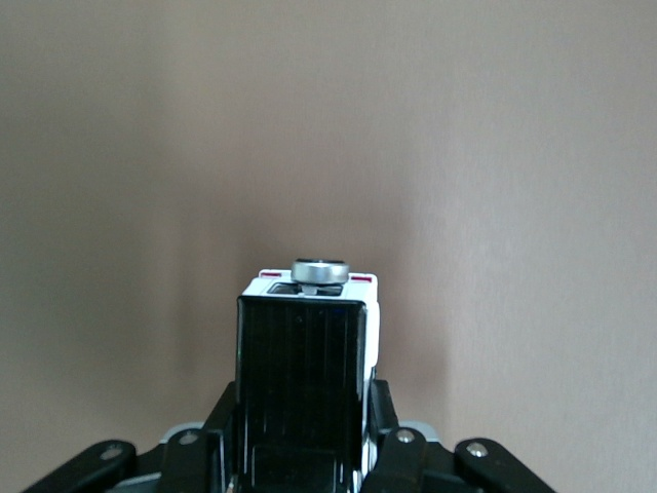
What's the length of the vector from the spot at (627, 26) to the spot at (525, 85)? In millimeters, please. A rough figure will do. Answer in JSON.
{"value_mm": 44}
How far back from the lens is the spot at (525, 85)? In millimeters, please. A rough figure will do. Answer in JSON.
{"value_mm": 164}
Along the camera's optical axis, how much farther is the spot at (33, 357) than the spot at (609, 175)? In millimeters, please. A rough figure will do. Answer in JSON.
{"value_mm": 34}
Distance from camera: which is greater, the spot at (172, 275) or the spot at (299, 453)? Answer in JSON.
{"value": "spot at (172, 275)"}
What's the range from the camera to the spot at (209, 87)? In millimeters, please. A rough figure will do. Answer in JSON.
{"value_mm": 181}
